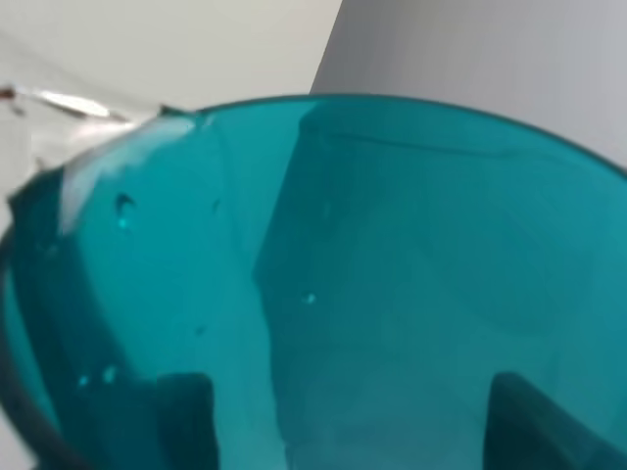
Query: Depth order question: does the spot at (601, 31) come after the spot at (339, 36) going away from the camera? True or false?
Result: false
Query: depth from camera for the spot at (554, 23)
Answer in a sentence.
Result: The spot at (554, 23) has a depth from the camera of 51.7cm.
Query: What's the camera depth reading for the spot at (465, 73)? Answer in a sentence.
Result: From the viewpoint of this photo, the spot at (465, 73) is 54.7cm away.
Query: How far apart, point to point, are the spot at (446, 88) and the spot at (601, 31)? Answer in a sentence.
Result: Measured point to point, the spot at (446, 88) and the spot at (601, 31) are 13.2cm apart.
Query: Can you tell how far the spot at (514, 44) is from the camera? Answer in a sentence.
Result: The camera's distance to the spot at (514, 44) comes out to 53.1cm.
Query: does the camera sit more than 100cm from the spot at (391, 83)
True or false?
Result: false
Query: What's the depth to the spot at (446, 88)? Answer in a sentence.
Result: The distance between the lens and the spot at (446, 88) is 55.3cm.
